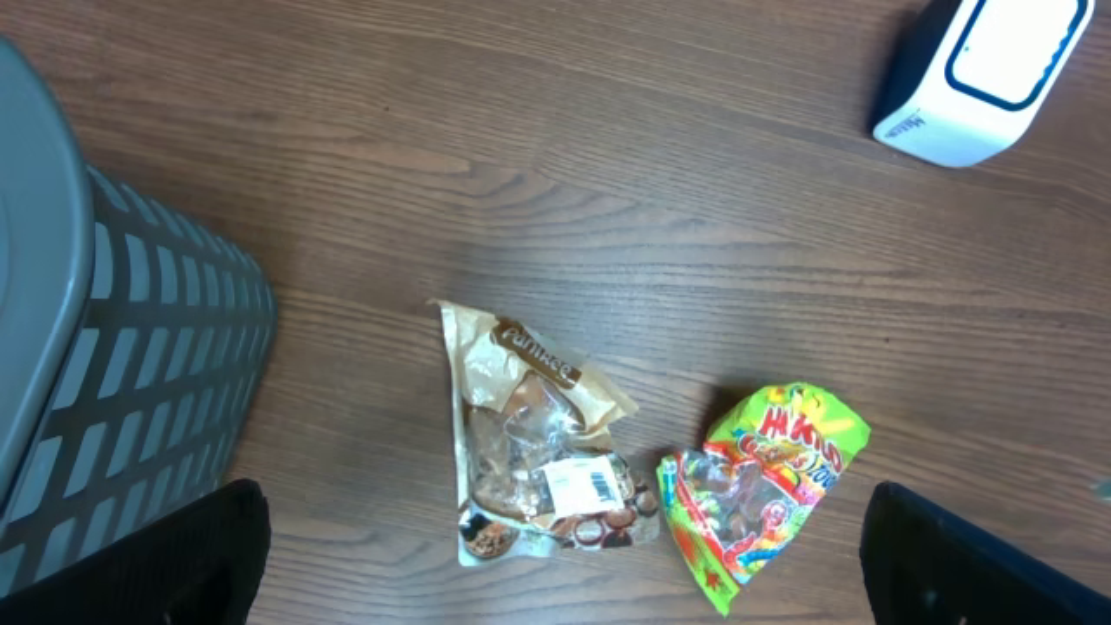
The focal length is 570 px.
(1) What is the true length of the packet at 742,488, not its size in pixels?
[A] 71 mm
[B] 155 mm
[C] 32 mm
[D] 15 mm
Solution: B
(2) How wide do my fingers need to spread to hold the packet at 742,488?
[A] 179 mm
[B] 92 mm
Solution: B
